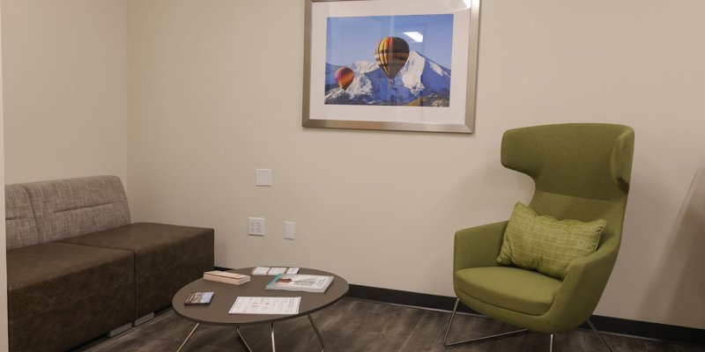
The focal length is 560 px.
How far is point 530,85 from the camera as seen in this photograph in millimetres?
3193

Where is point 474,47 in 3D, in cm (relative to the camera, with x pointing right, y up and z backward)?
(71, 75, -325)

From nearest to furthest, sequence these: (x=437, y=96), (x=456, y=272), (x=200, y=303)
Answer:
(x=200, y=303), (x=456, y=272), (x=437, y=96)

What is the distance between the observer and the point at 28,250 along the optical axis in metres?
2.93

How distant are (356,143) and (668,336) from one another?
2.09 metres

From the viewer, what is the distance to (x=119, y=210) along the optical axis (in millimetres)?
3676

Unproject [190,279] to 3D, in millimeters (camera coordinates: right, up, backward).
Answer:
(-1017, -651, -3500)

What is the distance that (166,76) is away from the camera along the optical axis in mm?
4000

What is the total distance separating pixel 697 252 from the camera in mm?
2980

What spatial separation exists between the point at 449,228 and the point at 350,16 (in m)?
1.47

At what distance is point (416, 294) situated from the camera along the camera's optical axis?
3.50 metres

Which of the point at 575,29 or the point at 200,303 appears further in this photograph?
the point at 575,29

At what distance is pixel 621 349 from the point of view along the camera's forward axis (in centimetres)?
291

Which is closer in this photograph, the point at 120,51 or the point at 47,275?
the point at 47,275

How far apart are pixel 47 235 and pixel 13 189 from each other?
12.3 inches

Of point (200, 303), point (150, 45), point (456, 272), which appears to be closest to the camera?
point (200, 303)

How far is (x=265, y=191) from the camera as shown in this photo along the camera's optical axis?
3805 mm

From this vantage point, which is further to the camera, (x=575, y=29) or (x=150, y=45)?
(x=150, y=45)

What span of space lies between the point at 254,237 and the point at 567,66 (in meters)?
2.28

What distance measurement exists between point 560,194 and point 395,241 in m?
1.05

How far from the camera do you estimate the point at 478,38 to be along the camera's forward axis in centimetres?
326

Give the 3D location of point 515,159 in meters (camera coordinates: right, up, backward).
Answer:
(0.88, 0.09, -3.02)

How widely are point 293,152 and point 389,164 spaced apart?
67 cm
